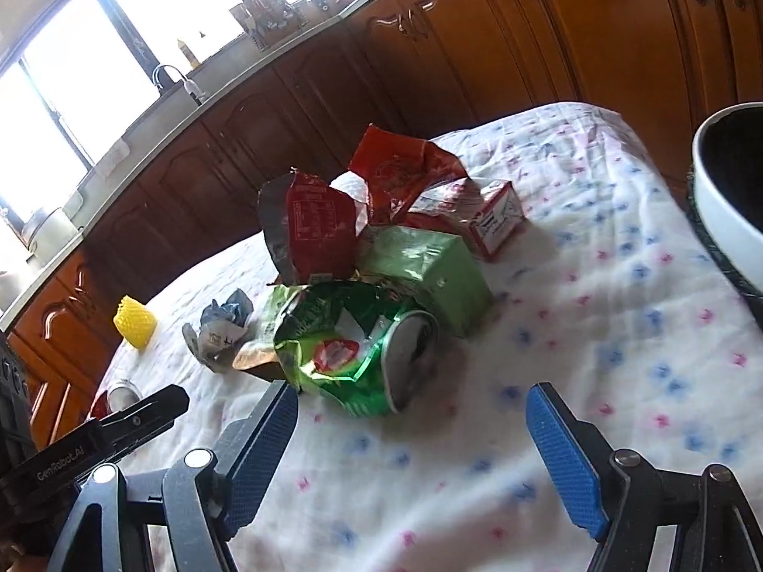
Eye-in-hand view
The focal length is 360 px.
Q1. The green box at (436, 274) — real length? (Unit: centimeters) Tell me briefly.
A1. That's around 8.6 cm.

Q2. Width across the green box at (436, 274), please. (Unit: centimeters) Tell me briefly.
A2. My estimate is 3.6 cm.

Q3. If you stretched a string from the green box at (436, 274) straight to the shiny green wrapper at (344, 349), how long would it be? (Unit: centimeters) Tell me briefly.
A3. Around 5.9 cm, point to point.

Q4. How far is it from the crumpled blue-white wrapper at (220, 331) over to the small red-and-white box at (495, 225)? (Unit: centimeters) Tell me briefly.
A4. It comes to 24.5 cm.

